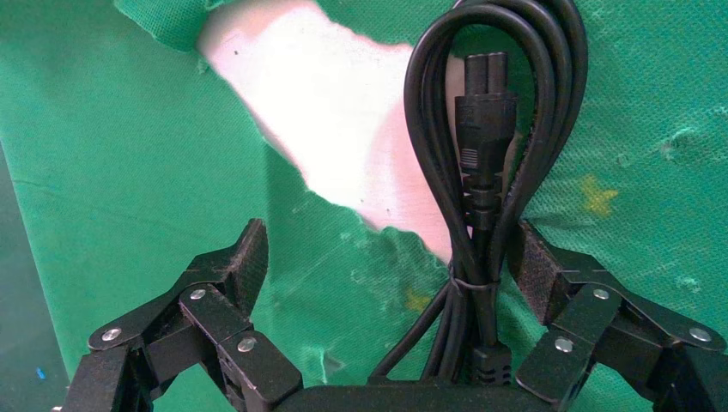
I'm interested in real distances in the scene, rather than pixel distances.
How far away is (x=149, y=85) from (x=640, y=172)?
237mm

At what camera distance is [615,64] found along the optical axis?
12.7 cm

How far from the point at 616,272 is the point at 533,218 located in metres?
0.040

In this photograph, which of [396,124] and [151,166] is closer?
[396,124]

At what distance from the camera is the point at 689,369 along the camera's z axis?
0.083m

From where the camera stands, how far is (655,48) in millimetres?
122

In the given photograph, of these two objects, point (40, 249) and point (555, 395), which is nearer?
point (555, 395)

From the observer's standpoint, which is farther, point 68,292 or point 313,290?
point 68,292

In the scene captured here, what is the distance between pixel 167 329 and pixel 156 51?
0.522 ft

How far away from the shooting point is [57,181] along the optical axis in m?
0.267

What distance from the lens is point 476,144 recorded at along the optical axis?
5.40 inches

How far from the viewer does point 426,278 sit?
0.187 meters

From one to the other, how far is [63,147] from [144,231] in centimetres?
8.0

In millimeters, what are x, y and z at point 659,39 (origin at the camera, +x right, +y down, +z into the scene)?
(96, -56, 120)

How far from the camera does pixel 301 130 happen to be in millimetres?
180

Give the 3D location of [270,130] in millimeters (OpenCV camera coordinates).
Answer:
(-47, -40, 186)

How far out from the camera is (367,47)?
0.154 meters
